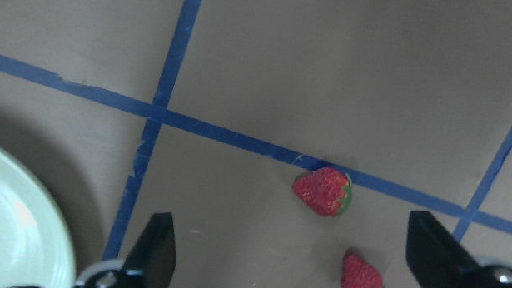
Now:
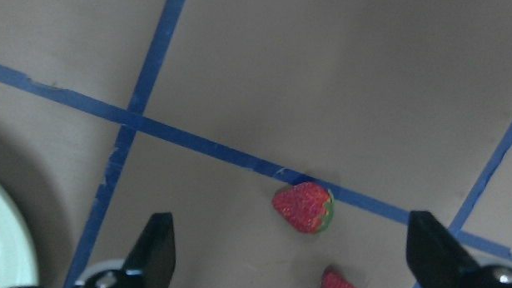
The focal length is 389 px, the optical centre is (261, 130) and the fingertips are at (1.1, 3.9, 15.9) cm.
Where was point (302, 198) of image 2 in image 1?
[321, 182]
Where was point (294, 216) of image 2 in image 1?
[314, 200]
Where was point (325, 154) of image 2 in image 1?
[341, 140]
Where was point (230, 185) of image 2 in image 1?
[251, 173]
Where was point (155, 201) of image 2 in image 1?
[180, 190]
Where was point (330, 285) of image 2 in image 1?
[350, 266]
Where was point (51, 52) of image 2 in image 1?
[79, 52]
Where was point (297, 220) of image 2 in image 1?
[317, 204]
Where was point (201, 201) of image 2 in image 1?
[224, 190]
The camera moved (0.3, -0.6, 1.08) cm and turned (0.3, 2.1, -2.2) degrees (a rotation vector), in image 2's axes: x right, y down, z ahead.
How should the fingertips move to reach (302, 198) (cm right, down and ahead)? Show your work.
Same point in image 1: (321, 182)
Lens distortion: small
Corrected for the turn = (321, 182) rotated by (-0.3, -2.1, 2.2) degrees = (304, 186)
Disparity in y = 186 − 198 = -12 px
Pixels from centre = 186 − 130 = 56 px
Depth = (focal length × move down − pixels from centre × move ahead) ÷ disparity = (389 × (-0.6) − 56 × 1.08) ÷ (-12) = (-233.4 − 60.48) ÷ (-12) = -293.88 ÷ (-12) = 24.5 cm
Right of the camera = (x − centre x) × depth ÷ focal length = (302 − 261) × 24.5 ÷ 389 = 2.6 cm
Down from the camera = (y − centre y) × depth ÷ focal length = (198 − 130) × 24.5 ÷ 389 = 4.3 cm
Offset = (right, down, depth) − fingertips = (2.6, 4.3, 24.5) − (1.1, 3.9, 15.9) = (1.5, 0.4, 8.6) cm
Between the fingers? no
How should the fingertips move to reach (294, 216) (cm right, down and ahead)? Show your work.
Same point in image 1: (314, 200)
Lens distortion: small, but the shift is too small to rely on once the turn is undone
Depth ≈ 24.1 cm
Right of the camera = (x − centre x) × depth ÷ focal length = (294 − 261) × 24.1 ÷ 389 = 2.0 cm
Down from the camera = (y − centre y) × depth ÷ focal length = (216 − 130) × 24.1 ÷ 389 = 5.3 cm
Offset = (right, down, depth) − fingertips = (2.0, 5.3, 24.1) − (1.1, 3.9, 15.9) = (0.9, 1.4, 8.2) cm
Between the fingers? no
